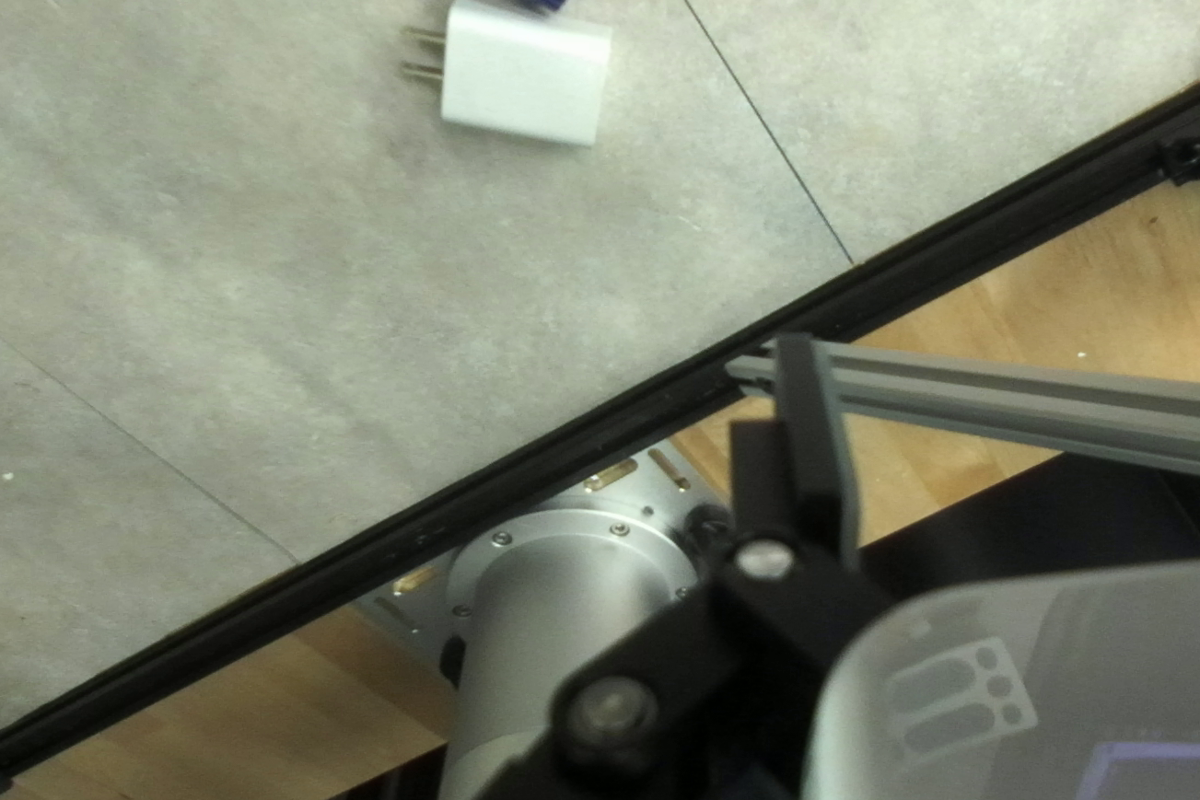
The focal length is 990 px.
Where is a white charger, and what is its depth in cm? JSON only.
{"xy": [519, 75], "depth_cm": 32.4}
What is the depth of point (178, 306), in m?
0.393
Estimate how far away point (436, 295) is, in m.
0.398
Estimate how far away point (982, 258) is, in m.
0.386
